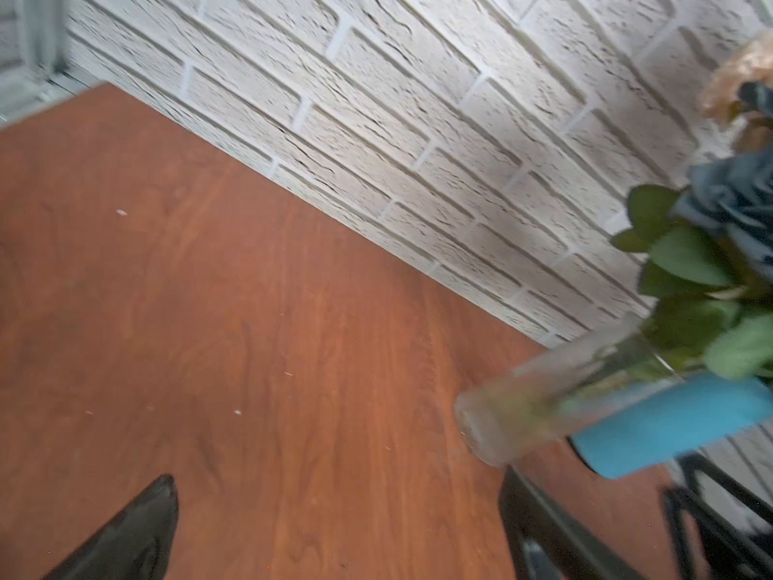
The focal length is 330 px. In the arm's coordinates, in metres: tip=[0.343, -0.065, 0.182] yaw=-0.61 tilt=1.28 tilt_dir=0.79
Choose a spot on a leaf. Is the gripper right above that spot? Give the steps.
Leaf: at (686, 253)
Going straight down, the gripper lands at: (200, 572)
Error right in the picture ≈ 0.235 m
Error up in the picture ≈ 0.151 m
Picture right, in the arm's axes = (cos(yaw), sin(yaw)) = (cos(-0.61), sin(-0.61)) = (0.820, -0.573)
Picture up, in the arm's axes = (-sin(yaw), cos(yaw)) = (0.573, 0.820)
Move = error right * picture right + error up * picture up = 0.235 * (0.820, -0.573) + 0.151 * (0.573, 0.820) = (0.279, -0.011) m
Target = tip + move = (0.343, -0.065) + (0.279, -0.011) = (0.622, -0.076) m
Length of the move = sqrt(0.279^2 + (-0.011)^2) = 0.279 m
Lined up (within 0.02 m)? 0.279 >= 0.02, so no
